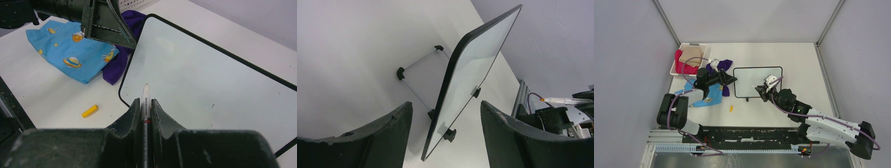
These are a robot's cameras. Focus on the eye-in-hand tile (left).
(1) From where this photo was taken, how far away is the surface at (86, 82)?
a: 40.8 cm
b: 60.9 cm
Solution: a
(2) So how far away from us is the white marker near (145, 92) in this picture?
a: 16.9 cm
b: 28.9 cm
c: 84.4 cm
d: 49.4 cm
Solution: a
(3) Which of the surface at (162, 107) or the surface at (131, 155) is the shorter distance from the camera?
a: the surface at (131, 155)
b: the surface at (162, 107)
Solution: a
